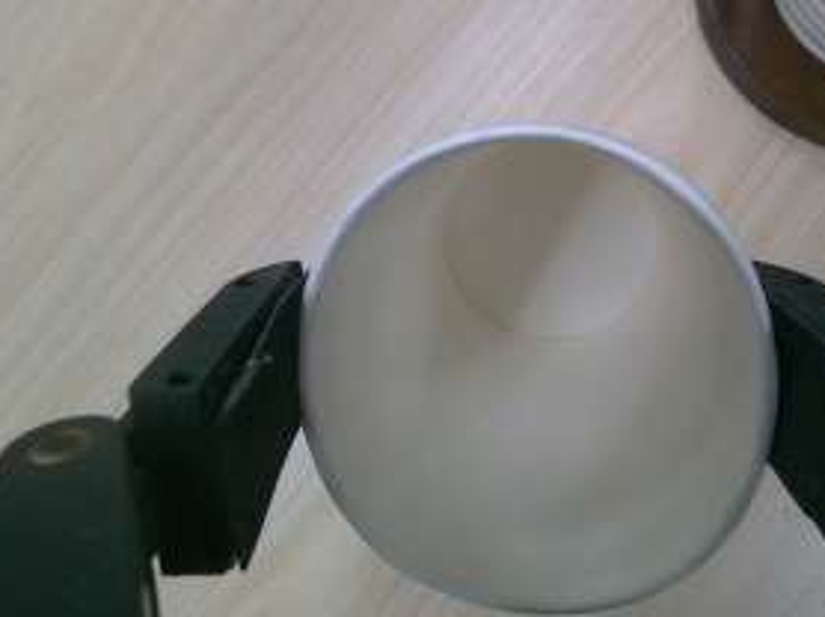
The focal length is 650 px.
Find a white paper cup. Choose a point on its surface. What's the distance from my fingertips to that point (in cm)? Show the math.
Where the fingertips would meet: at (509, 304), depth ≈ 11.4 cm
White paper cup: at (538, 366), depth ≈ 13.1 cm
Ahead = object depth - fingertip depth = 13.1 - 11.4 = 1.7 cm
Right of the fingertips ≈ 0.7 cm
Down from the fingertips ≈ 1.4 cm
Straight-line distance = √(ahead² + right² + down²) = √(1.7² + 0.7² + 1.4²) = 2.3 cm
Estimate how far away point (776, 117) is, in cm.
18.0
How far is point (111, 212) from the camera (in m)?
0.206
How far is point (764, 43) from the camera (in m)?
0.175
